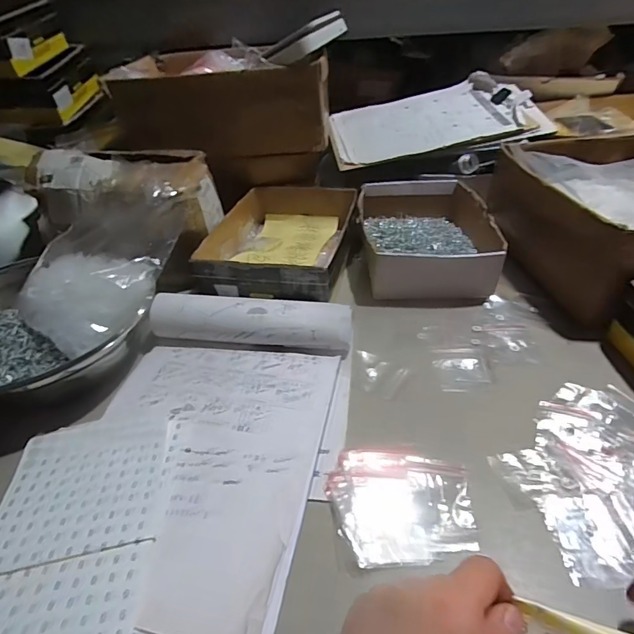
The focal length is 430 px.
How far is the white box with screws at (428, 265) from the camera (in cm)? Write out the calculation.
Opposite edges: (362, 240), (505, 240)
Real size ~ 21.2 cm
Size in pixels = 505 - 362 = 143 px
Depth = focal length * real size / size in pixels = 430 * 21.2 / 143 = 63.7 cm
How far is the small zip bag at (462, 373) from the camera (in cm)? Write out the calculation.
Opposite edges: (434, 369), (491, 369)
Real size ~ 6.0 cm
Size in pixels = 491 - 434 = 57 px
Depth = focal length * real size / size in pixels = 430 * 6.0 / 57 = 45.3 cm
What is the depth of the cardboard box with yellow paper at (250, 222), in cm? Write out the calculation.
Opposite edges: (193, 253), (347, 252)
Real size ~ 22.4 cm
Size in pixels = sqrt((347 - 193)**2 + (253 - 252)**2) = 154 px
Depth = focal length * real size / size in pixels = 430 * 22.4 / 154 = 62.5 cm
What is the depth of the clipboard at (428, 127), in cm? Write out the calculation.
Opposite edges: (328, 136), (532, 100)
Real size ~ 37.4 cm
Size in pixels = sqrt((532 - 328)**2 + (136 - 100)**2) = 207 px
Depth = focal length * real size / size in pixels = 430 * 37.4 / 207 = 77.7 cm
